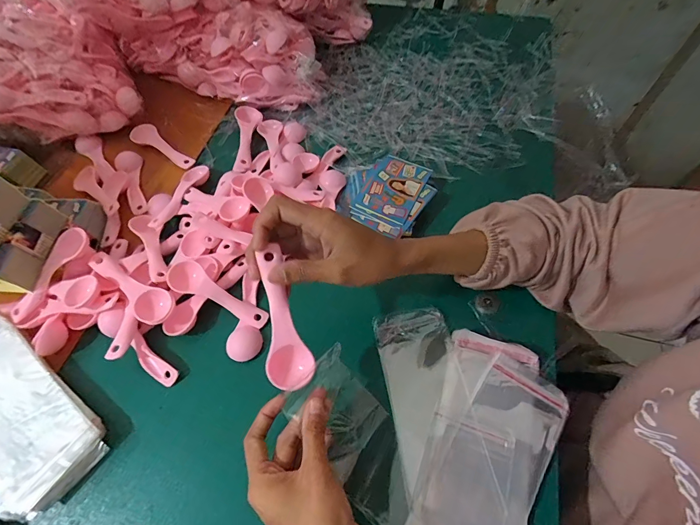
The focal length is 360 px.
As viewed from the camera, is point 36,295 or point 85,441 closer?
point 85,441

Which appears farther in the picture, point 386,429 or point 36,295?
point 36,295

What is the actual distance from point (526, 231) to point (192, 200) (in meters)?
0.378

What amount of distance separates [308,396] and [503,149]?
0.398m

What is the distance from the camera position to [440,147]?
486 mm

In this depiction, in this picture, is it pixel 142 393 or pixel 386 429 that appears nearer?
pixel 386 429

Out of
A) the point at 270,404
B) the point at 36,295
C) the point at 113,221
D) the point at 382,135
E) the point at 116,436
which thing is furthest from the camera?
the point at 382,135

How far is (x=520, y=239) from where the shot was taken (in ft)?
1.031

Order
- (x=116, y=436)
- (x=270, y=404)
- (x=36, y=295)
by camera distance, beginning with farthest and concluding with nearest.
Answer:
(x=36, y=295) > (x=116, y=436) > (x=270, y=404)

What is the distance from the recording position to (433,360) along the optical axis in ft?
1.137

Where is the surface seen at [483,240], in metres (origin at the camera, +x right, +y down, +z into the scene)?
(0.119, -0.020, 0.319)

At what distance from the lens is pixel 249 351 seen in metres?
0.360

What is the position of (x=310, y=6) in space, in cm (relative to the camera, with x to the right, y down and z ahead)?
(-6.4, -41.0, 57.0)

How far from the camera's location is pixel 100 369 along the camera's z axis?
0.363 metres

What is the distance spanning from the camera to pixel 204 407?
0.349 m

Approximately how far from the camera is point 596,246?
309 mm

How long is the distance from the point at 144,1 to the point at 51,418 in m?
0.521

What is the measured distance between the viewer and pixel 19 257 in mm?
358

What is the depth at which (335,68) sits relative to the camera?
0.584 m

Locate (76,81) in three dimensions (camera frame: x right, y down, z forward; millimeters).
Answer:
(-371, -246, 482)

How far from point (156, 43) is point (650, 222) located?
666 millimetres

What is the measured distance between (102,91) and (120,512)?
51.1cm

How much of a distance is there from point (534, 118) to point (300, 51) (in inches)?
13.48
